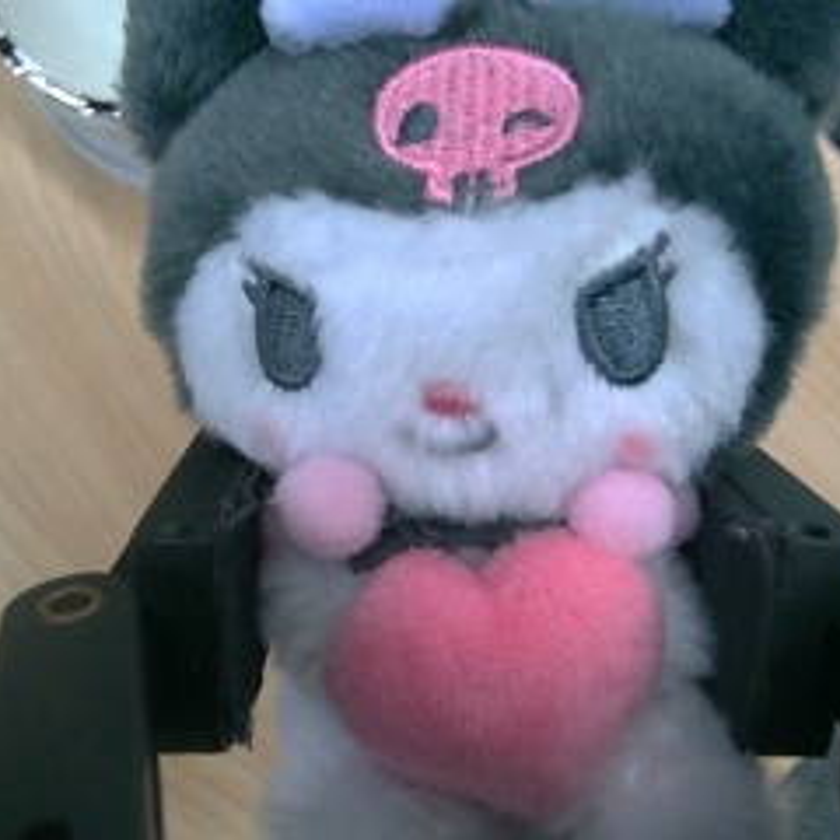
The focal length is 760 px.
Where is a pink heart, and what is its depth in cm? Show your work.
Location: (495, 656)
Edges: (365, 594), (622, 723)
Size in pixels = √((622 − 365)² + (723 − 594)²) = 288 px
Real size ≈ 2.6 cm
Depth = focal length × real size / size in pixels = 760 × 2.6 / 288 = 6.9 cm
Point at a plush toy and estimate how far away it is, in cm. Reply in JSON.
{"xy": [491, 236], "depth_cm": 6.9}
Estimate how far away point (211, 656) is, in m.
0.073
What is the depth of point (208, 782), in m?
0.300
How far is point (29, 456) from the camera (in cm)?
30.7
